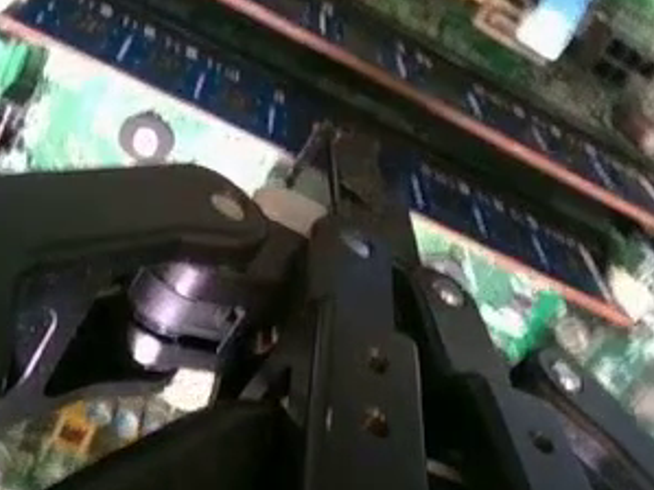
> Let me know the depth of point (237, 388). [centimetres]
11.4 centimetres
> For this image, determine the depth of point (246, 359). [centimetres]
11.3 centimetres
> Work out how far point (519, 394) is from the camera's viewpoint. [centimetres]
9.9 centimetres
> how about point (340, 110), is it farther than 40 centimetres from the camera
no
